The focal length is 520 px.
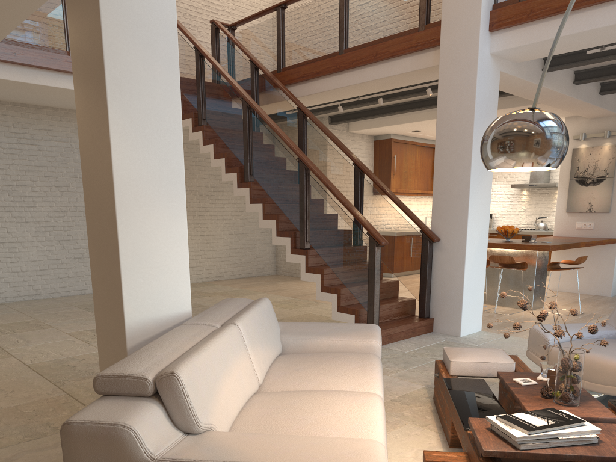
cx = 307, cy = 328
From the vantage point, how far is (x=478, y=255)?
5.67 meters

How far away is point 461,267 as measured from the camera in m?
5.56

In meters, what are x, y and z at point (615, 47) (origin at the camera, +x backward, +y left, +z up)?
(-5.01, -2.94, 2.69)

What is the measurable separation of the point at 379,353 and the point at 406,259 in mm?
2668

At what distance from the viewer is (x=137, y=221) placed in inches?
118

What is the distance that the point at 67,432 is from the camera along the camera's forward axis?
5.81 ft

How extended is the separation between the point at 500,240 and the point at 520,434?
19.5 feet

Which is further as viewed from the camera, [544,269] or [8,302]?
[8,302]

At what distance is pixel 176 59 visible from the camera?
9.88ft

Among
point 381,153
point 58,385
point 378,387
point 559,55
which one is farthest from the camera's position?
point 381,153

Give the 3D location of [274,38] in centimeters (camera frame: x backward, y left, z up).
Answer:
(-745, 48, 413)

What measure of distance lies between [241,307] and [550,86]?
512cm

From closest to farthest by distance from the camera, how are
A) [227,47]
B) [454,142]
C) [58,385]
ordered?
[58,385], [454,142], [227,47]

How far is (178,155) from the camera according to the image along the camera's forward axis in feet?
10.2

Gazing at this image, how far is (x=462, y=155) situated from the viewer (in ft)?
17.6

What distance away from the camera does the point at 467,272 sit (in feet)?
18.3

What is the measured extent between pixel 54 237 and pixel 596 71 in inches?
310

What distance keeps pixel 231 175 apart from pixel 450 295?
309 cm

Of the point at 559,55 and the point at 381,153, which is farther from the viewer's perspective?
the point at 381,153

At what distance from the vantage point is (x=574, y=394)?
2.58 meters

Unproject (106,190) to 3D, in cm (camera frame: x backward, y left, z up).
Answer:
(-296, 113, 78)

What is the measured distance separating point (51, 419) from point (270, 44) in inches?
248

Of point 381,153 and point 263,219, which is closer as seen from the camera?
point 263,219
